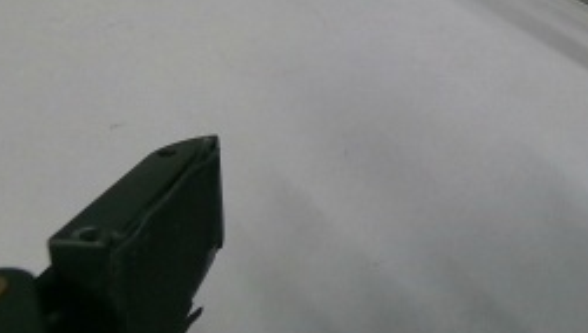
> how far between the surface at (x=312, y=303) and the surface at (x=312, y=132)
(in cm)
5.2 cm
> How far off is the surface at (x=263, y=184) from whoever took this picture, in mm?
150 mm
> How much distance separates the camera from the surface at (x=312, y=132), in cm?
15.8 cm
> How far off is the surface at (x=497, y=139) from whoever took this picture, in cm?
14.8 cm
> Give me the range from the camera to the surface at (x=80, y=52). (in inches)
7.4 in
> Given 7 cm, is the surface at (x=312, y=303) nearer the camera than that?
no
